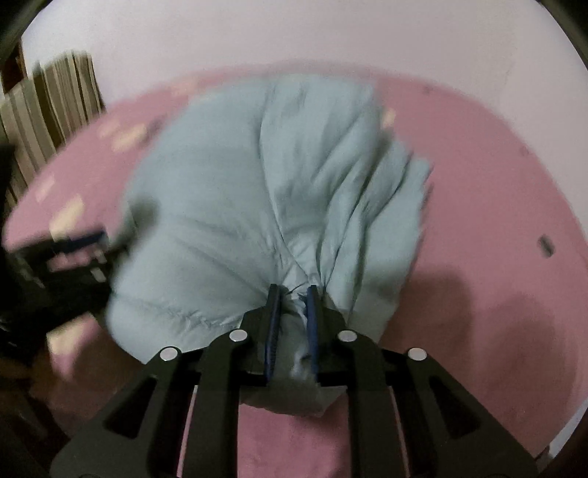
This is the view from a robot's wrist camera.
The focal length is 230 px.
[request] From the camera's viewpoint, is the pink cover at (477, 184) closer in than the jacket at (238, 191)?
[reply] no
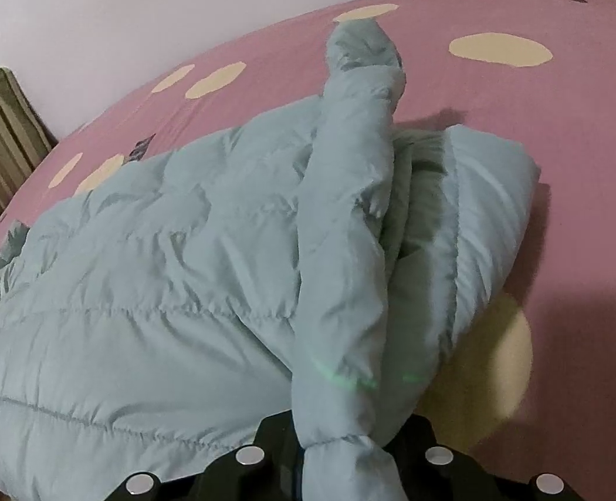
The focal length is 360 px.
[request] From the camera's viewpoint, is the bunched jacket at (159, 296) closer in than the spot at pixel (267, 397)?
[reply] no
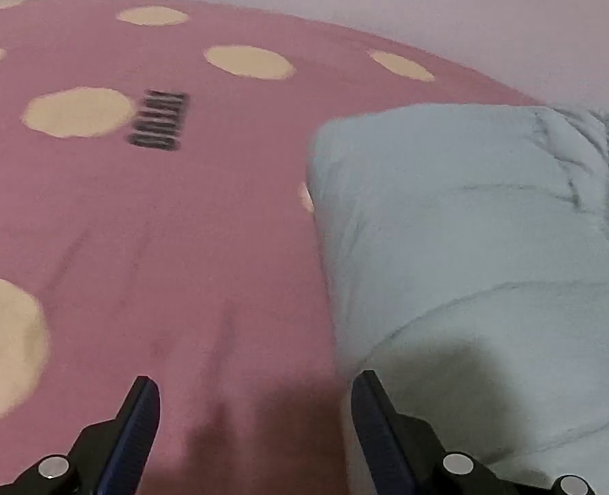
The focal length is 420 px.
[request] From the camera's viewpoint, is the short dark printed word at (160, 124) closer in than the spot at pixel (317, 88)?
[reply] yes
